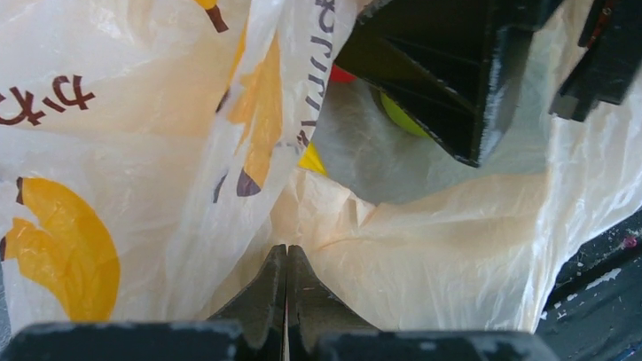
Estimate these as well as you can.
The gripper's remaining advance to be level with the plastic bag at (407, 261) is 9 millimeters.
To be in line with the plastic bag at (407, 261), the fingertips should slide 53 millimeters right.
